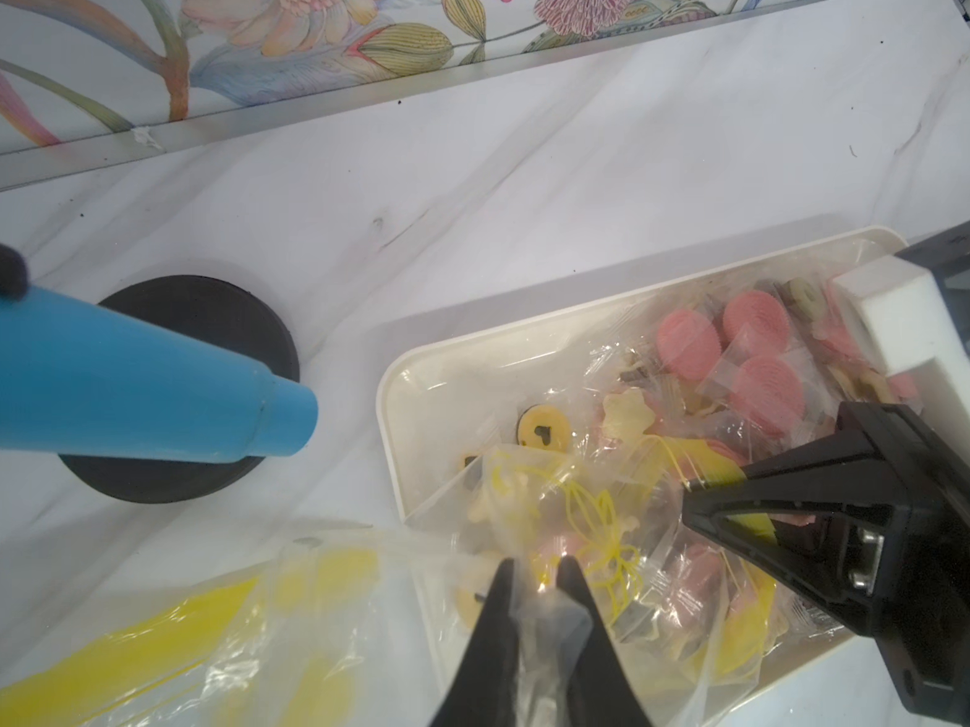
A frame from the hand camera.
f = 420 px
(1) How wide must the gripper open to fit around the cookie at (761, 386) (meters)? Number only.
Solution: 0.05
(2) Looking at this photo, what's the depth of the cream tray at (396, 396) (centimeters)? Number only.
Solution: 23
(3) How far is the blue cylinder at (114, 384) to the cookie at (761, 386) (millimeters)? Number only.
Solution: 278
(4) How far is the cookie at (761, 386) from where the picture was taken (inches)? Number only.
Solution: 10
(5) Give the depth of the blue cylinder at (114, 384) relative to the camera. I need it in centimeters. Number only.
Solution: 9
